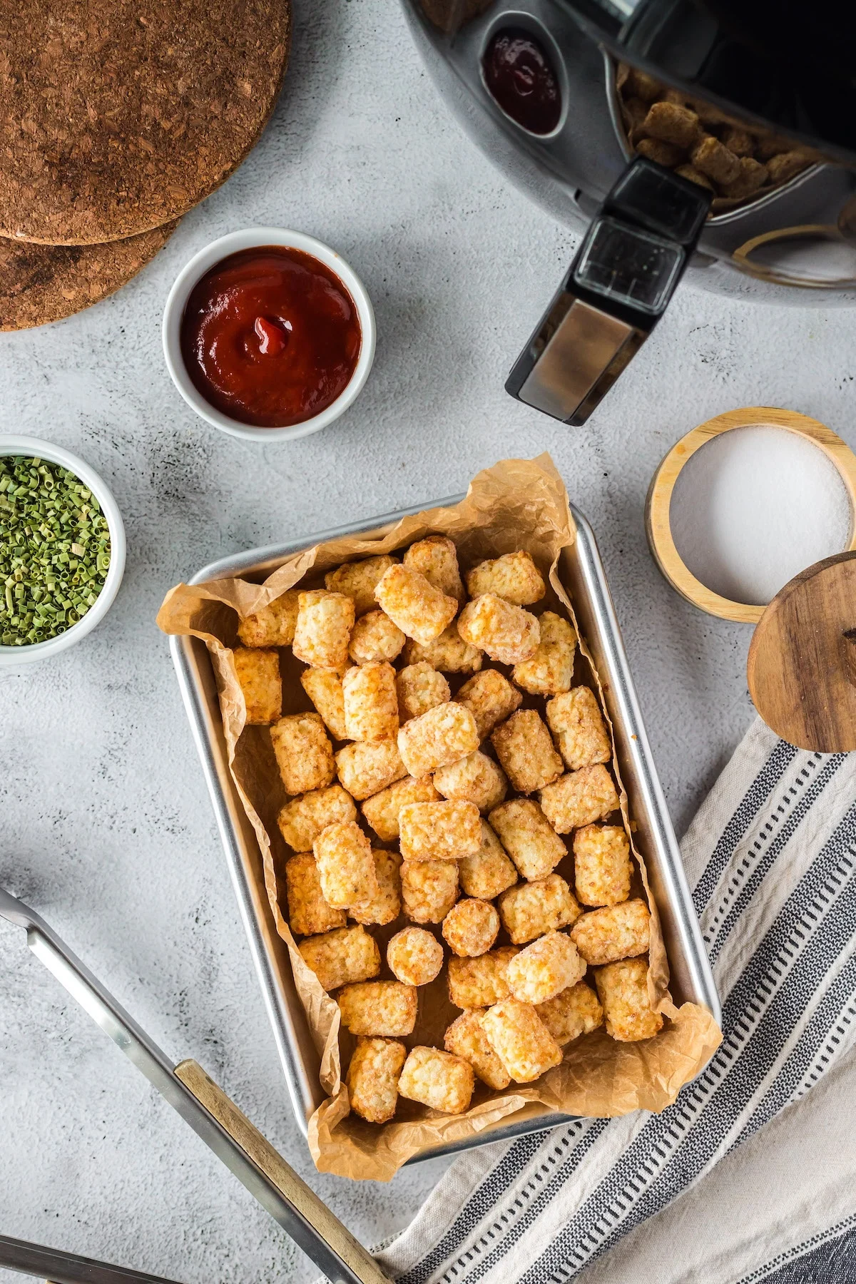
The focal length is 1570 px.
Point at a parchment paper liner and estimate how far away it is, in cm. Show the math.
Pixel: (255, 778)
Edges: (358, 537), (502, 1117)
Span in the image = sqrt((502 - 358)^2 + (1117 - 537)^2) = 598 px
True span ≈ 23.9 cm
Distance = focal length * true span / span in the image = 1570 * 23.9 / 598 = 62.7 cm
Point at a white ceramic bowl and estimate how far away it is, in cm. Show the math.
Pixel: (235, 248)
Edges: (204, 248), (330, 423)
Span in the image = sqrt((330 - 204)^2 + (423 - 248)^2) = 216 px
True span ≈ 8.7 cm
Distance = focal length * true span / span in the image = 1570 * 8.7 / 216 = 63.2 cm
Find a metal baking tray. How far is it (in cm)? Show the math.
Pixel: (632, 773)
Edges: (210, 794), (673, 829)
Span in the image = sqrt((673 - 210)^2 + (829 - 794)^2) = 464 px
True span ≈ 18.5 cm
Distance = focal length * true span / span in the image = 1570 * 18.5 / 464 = 62.6 cm
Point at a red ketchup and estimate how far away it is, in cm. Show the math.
Pixel: (269, 337)
Edges: (239, 252), (302, 421)
Span in the image = sqrt((302 - 239)^2 + (421 - 252)^2) = 180 px
True span ≈ 7.4 cm
Distance = focal length * true span / span in the image = 1570 * 7.4 / 180 = 64.5 cm
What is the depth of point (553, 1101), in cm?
62.4
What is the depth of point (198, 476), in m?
0.676
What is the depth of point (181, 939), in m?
0.682
